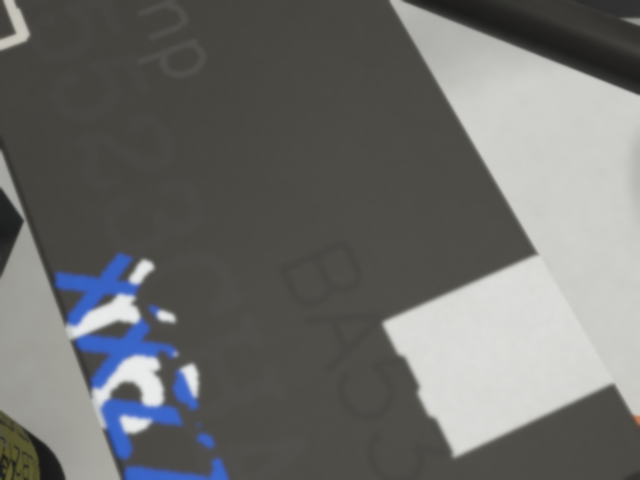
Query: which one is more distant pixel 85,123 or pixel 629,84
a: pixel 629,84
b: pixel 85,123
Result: a
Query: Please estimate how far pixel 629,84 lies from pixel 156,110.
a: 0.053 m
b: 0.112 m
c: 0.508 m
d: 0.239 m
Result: d
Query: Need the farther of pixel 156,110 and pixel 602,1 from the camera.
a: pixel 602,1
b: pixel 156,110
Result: a
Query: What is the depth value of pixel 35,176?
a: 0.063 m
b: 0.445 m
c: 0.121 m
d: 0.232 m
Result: c
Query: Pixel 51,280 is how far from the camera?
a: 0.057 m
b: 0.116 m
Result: b
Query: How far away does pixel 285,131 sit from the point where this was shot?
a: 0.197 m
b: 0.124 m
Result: b
